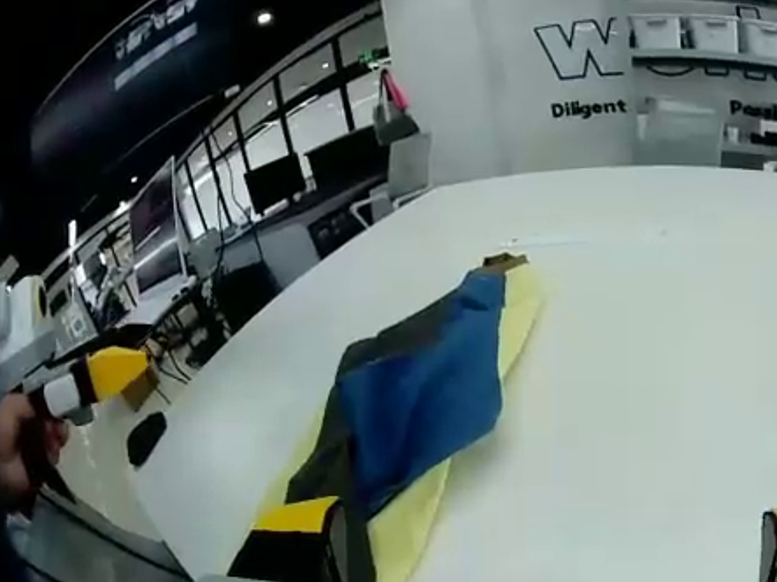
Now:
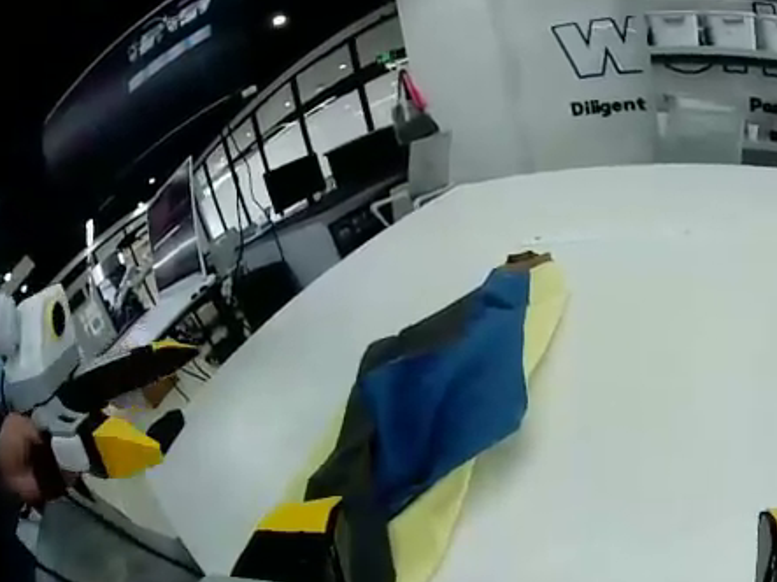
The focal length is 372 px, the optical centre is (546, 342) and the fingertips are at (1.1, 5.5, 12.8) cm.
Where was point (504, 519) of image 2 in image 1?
[480, 518]
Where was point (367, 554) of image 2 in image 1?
[354, 553]
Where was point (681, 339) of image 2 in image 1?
[656, 340]
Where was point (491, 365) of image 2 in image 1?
[466, 367]
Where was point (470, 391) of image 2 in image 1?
[445, 393]
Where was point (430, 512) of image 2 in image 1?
[408, 511]
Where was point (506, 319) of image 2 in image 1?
[481, 321]
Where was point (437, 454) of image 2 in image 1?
[413, 455]
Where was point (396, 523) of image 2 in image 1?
[375, 522]
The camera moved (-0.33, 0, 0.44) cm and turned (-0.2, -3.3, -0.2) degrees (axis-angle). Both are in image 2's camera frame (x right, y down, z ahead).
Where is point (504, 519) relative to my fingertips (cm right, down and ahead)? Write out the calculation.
Match in image 1: (480, 518)
Lens distortion: too large to triangulate
Depth ≈ 20.5 cm
Right of the camera ≈ -2.6 cm
Down from the camera ≈ 10.7 cm
From the fingertips = (right, down, depth) − fingertips = (-2.6, 10.7, 20.5) − (1.1, 5.5, 12.8) = (-3.7, 5.2, 7.7) cm
Between the fingers? no
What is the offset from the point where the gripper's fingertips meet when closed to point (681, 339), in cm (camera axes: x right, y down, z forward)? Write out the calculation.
Match in image 1: (656, 340)
Lens distortion: small
With the camera's turn undone = (656, 340) rotated by (0.2, 3.3, 0.2) degrees = (680, 339)
Shift in x = 680 − 681 = -1 px, too small to triangulate
Depth ≈ 31.3 cm
Right of the camera ≈ 11.9 cm
Down from the camera ≈ -0.3 cm
From the fingertips = (right, down, depth) − fingertips = (11.9, -0.3, 31.3) − (1.1, 5.5, 12.8) = (10.8, -5.8, 18.5) cm
Between the fingers? no
